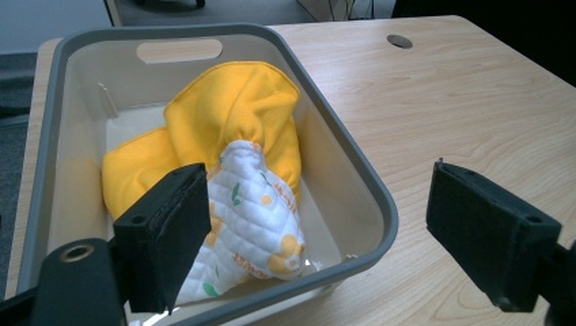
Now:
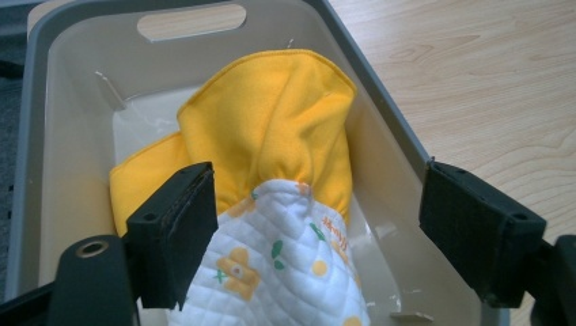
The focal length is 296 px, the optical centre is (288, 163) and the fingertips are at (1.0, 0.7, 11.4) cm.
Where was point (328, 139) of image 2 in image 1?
[277, 121]
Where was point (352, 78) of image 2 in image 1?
[298, 86]
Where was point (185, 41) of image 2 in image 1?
[173, 64]
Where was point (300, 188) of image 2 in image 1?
[254, 146]
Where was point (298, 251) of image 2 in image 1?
[250, 188]
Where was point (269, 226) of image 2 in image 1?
[231, 177]
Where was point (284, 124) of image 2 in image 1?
[244, 105]
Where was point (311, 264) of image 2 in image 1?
[260, 196]
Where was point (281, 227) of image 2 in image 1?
[239, 174]
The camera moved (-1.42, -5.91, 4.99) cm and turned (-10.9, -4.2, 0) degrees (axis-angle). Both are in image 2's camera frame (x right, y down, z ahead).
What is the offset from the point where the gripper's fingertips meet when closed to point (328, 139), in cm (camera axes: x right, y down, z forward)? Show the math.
Match in image 1: (277, 121)
Lens distortion: small
Corrected for the turn = (277, 121) rotated by (10.9, 4.2, 0) degrees = (299, 61)
Shift in y = 61 - 139 = -78 px
Pixels from centre = 61 - 163 = -102 px
Depth = (focal length * move down - pixels from centre * move ahead) / shift = (296 * (-5.91) - (-102) * 4.99) / (-78) = (-1749.36 - (-508.98)) / (-78) = -1240.38 / (-78) = 15.9 cm
Right of the camera = (x - centre x) * depth / focal length = (328 - 288) * 15.9 / 296 = 2.1 cm
Down from the camera = (y - centre y) * depth / focal length = (139 - 163) * 15.9 / 296 = -1.3 cm
Offset = (right, down, depth) - fingertips = (2.1, -1.3, 15.9) - (1.0, 0.7, 11.4) = (1.1, -2.0, 4.5) cm
Is that point where the fingertips would close? no
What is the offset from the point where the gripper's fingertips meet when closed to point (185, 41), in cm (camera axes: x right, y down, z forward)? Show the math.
Match in image 1: (173, 64)
Lens distortion: small
Corrected for the turn = (173, 64) rotated by (10.9, 4.2, 0) degrees = (189, 0)
Shift in y = 0 - 41 = -41 px
Pixels from centre = 0 - 163 = -163 px
Depth = (focal length * move down - pixels from centre * move ahead) / shift = (296 * (-5.91) - (-163) * 4.99) / (-41) = (-1749.36 - (-813.37)) / (-41) = -935.99 / (-41) = 22.8 cm
Right of the camera = (x - centre x) * depth / focal length = (185 - 288) * 22.8 / 296 = -7.9 cm
Down from the camera = (y - centre y) * depth / focal length = (41 - 163) * 22.8 / 296 = -9.4 cm
Offset = (right, down, depth) - fingertips = (-7.9, -9.4, 22.8) - (1.0, 0.7, 11.4) = (-8.9, -10.1, 11.4) cm
Is that point where the fingertips would close? no
